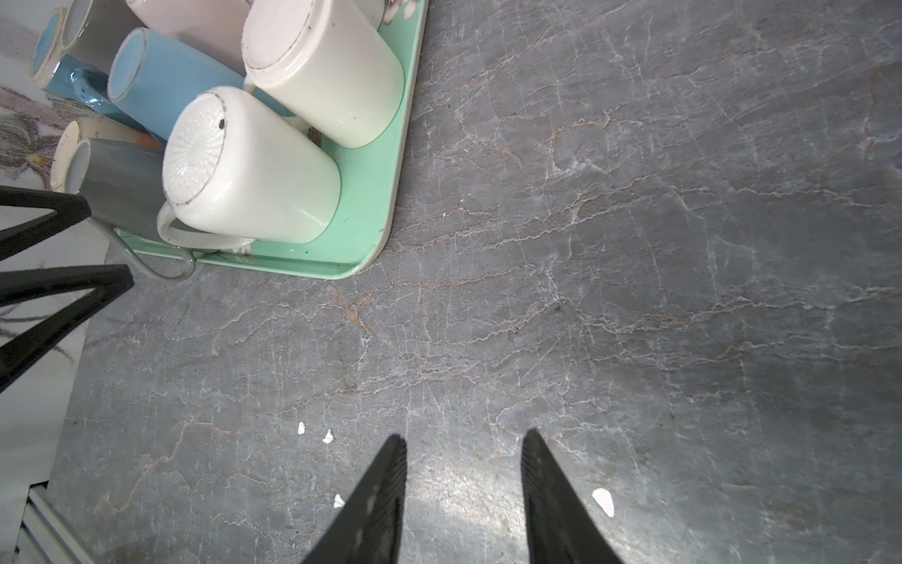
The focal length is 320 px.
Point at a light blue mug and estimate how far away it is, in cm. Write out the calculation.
Location: (161, 73)
Endpoints: (146, 128), (191, 47)
Apparent size = sqrt((191 - 146)^2 + (128 - 47)^2) = 93 px
Physical size ≈ 7.0 cm
Depth = focal length * physical size / apparent size = 320 * 7.0 / 93 = 24.1 cm
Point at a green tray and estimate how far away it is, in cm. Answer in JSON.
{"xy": [352, 239], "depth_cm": 25.7}
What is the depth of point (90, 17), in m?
0.275
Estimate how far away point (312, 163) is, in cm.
24.4
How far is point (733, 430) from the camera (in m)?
0.144
